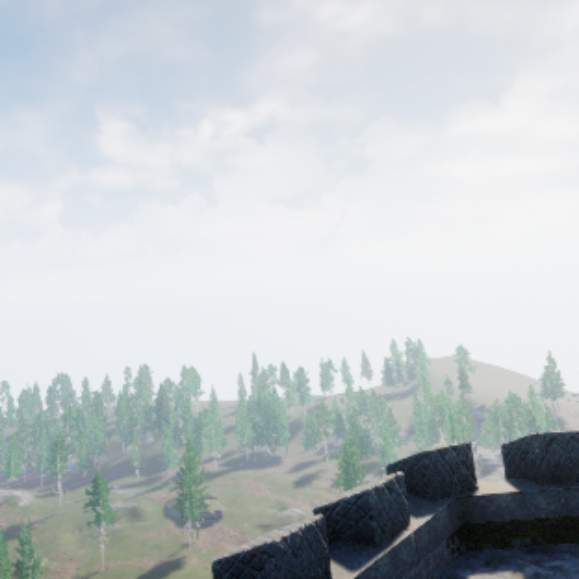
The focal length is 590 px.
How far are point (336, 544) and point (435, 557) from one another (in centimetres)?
234

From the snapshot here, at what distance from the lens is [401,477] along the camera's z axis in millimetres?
12328

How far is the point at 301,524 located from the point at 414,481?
5128 mm

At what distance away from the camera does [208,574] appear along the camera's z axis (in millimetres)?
83510

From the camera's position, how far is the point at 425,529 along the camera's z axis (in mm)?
12503

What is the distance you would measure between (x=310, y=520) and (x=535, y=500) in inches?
261

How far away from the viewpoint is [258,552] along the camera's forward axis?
9055 mm

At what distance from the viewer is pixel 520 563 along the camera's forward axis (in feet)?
44.4

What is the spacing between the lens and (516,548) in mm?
14272

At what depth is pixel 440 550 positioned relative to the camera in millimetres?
13011

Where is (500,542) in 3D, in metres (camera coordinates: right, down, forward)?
(3.96, 4.99, 14.23)

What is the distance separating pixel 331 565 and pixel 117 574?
269 ft

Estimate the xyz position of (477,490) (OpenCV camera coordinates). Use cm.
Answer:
(366, 408, 1447)

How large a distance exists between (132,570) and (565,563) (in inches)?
3189

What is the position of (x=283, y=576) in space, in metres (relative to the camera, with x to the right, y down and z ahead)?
(-0.27, 3.84, 8.98)

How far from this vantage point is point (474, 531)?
14129 mm

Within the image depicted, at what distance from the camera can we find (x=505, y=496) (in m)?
14.3

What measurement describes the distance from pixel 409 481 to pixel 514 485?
233 centimetres
